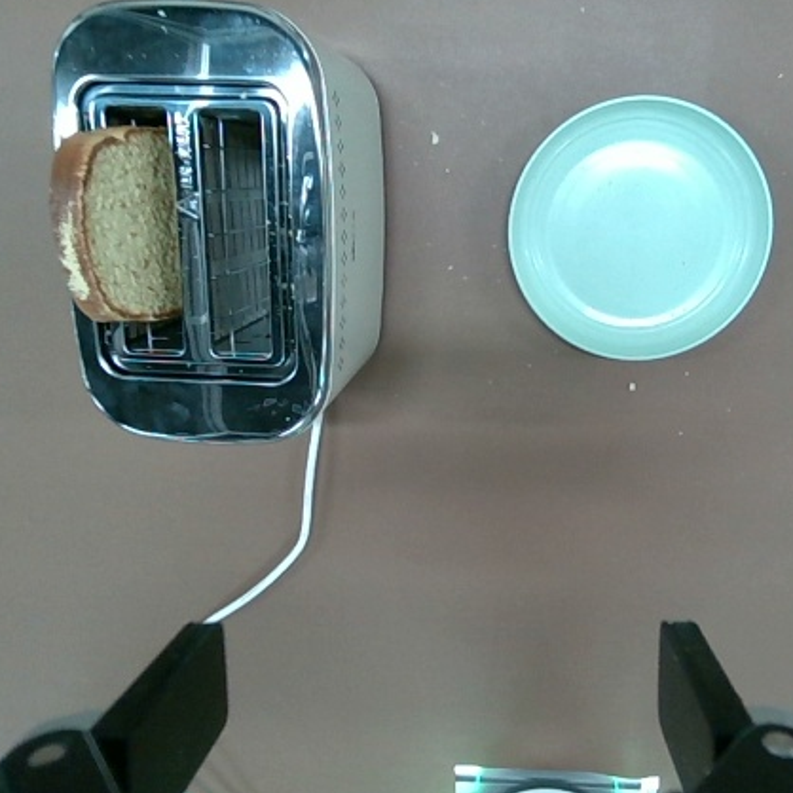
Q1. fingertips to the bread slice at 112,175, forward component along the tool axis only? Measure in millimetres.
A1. 228 mm

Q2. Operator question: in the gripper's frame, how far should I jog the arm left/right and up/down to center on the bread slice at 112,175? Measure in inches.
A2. left 7.4 in; up 5.4 in

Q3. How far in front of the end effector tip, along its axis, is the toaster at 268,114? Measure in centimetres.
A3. 24.5 cm

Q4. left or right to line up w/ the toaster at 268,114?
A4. left

